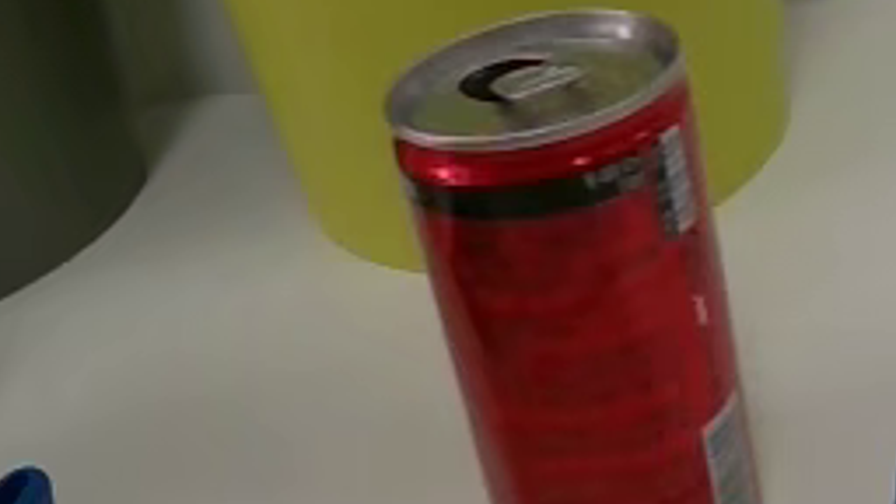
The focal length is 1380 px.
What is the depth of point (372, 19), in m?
0.357
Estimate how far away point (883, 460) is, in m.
0.284
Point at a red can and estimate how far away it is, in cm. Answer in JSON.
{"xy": [561, 215], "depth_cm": 22.0}
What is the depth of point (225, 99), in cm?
55.6
